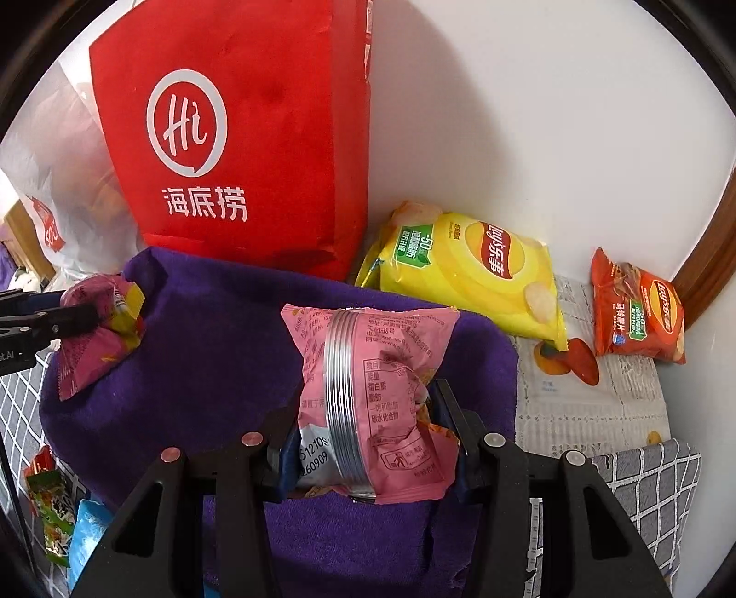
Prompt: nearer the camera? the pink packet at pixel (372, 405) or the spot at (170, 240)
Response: the pink packet at pixel (372, 405)

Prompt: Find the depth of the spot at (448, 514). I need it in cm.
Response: approx. 11.8 centimeters

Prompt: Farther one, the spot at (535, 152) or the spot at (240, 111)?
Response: the spot at (535, 152)

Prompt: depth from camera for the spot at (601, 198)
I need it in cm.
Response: approx. 20.5 centimeters

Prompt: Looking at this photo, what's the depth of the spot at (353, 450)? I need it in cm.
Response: approx. 7.5 centimeters

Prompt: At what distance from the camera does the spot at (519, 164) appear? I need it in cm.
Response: approx. 21.1 centimeters

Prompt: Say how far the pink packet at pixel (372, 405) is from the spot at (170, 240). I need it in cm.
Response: approx. 25.2 centimeters

